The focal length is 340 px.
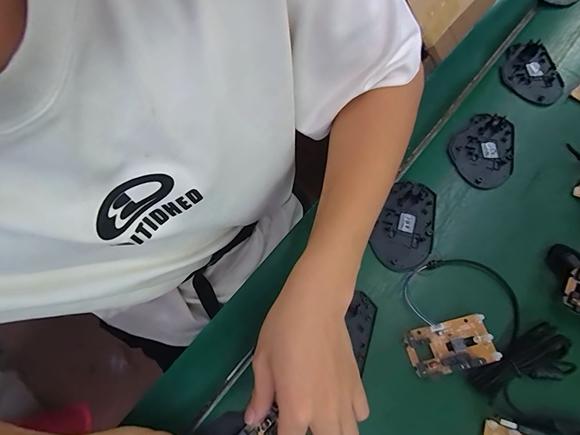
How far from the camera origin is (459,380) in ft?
1.09

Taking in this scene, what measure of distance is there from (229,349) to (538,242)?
36.1 centimetres

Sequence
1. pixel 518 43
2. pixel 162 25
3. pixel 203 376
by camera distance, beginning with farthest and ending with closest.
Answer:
pixel 518 43 > pixel 203 376 > pixel 162 25

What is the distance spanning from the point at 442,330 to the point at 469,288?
5.9 cm

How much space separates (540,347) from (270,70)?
1.177 ft

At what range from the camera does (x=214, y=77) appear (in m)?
0.20

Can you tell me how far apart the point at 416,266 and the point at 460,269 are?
0.05m

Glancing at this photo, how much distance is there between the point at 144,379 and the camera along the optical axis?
3.188 feet

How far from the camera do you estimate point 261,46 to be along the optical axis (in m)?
0.22

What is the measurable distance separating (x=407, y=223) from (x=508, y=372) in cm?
17.1

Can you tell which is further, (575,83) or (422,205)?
(575,83)

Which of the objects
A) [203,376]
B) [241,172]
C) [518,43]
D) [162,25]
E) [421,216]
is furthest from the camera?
[518,43]

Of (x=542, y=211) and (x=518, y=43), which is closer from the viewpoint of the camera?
(x=542, y=211)

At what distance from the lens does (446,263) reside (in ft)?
1.24

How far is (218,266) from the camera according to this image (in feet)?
1.49

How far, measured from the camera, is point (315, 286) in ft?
0.91

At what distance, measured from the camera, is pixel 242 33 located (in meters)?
0.20

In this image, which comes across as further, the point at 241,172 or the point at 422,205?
the point at 422,205

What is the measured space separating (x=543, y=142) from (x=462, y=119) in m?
0.10

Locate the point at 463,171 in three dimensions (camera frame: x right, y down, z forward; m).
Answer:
(0.213, -0.056, 0.427)

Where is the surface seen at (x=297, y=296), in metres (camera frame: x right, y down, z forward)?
(0.005, 0.065, 0.280)

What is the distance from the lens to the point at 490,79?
1.619 feet

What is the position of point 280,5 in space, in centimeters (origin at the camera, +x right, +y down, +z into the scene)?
(-0.6, -13.1, 20.8)
